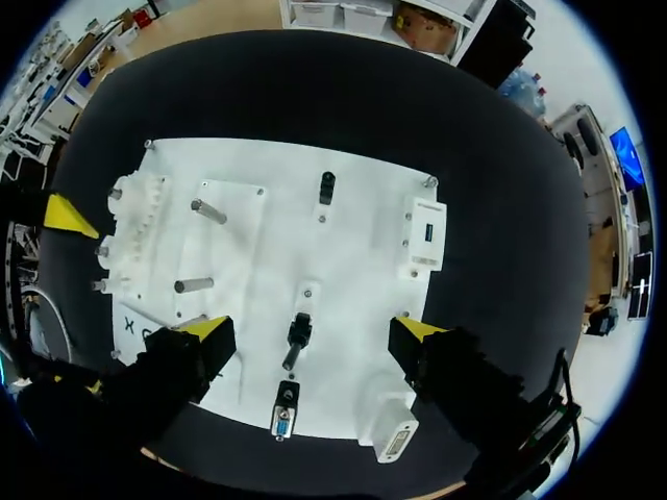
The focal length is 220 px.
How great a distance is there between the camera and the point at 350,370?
15.0 cm

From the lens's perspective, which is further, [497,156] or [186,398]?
[497,156]

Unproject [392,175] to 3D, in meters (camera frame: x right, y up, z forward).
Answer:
(0.057, 0.056, 0.166)

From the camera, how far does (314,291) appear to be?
0.510 feet

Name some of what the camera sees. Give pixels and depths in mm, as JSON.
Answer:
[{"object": "white plastic socket board", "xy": [241, 239], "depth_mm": 156}]

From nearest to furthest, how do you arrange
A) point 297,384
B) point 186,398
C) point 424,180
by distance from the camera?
point 186,398 → point 297,384 → point 424,180

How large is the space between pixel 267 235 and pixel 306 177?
5.4 cm

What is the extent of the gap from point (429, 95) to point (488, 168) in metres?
0.103

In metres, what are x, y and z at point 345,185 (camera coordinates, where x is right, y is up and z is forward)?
(0.018, 0.045, 0.165)

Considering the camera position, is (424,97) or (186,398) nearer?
(186,398)

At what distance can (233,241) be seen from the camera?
0.511 feet

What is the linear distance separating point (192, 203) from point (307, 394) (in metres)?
0.163

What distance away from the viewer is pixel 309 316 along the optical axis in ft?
0.439

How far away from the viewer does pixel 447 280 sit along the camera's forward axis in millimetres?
164

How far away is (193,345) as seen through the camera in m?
0.065

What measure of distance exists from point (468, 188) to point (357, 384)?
202 mm

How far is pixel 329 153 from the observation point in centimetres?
16.8

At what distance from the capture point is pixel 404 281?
0.515 feet
